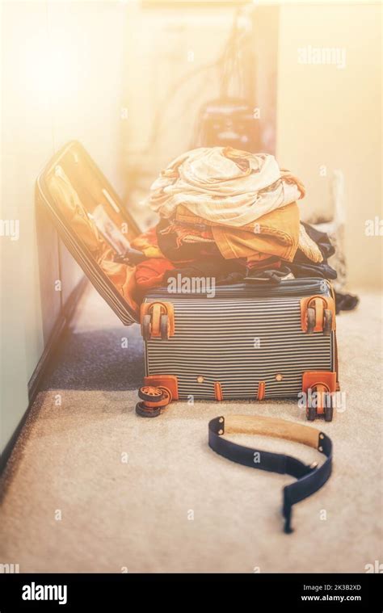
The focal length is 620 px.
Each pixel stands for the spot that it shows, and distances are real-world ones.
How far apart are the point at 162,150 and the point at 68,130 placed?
1.74m

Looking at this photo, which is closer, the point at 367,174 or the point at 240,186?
the point at 240,186

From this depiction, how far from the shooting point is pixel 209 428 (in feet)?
5.25

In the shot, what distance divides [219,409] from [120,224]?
3.35 ft

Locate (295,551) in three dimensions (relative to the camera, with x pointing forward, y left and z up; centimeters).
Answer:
(120, -20, -48)

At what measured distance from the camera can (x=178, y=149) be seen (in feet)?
13.8

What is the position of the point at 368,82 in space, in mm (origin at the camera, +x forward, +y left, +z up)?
(2893, -833, 1051)

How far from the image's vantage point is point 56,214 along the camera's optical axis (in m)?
1.83

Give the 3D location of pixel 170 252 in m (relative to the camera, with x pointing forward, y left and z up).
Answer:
(1.94, 0.07, 0.17)

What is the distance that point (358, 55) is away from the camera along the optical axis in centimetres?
287

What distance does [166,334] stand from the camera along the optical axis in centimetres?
176

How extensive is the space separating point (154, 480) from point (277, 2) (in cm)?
240

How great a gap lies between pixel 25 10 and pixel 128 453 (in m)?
1.26

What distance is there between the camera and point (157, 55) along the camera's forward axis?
13.4ft

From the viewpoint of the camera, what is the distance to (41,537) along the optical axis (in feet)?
4.08

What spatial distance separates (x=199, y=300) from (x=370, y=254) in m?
1.58

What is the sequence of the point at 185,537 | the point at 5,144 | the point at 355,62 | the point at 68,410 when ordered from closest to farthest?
the point at 185,537, the point at 5,144, the point at 68,410, the point at 355,62

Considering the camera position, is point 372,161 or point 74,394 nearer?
point 74,394

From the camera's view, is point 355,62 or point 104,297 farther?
point 355,62

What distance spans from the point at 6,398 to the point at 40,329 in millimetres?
524

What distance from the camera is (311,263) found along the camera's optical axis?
2.01 m

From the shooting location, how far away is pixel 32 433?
1668 mm

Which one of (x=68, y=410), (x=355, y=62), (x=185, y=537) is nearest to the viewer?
(x=185, y=537)
